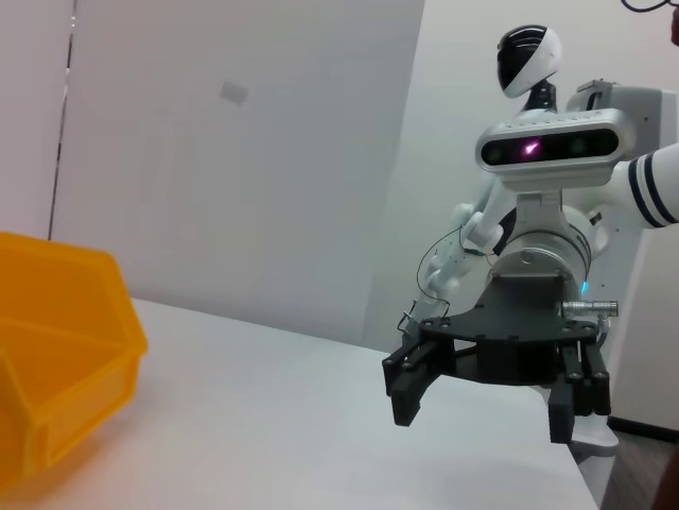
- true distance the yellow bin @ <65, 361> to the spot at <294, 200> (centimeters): 38.7
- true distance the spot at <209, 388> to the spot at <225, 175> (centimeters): 31.1
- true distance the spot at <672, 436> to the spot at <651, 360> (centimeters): 37.2
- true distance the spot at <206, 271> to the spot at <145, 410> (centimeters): 32.4
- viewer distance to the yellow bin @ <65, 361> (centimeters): 45.0
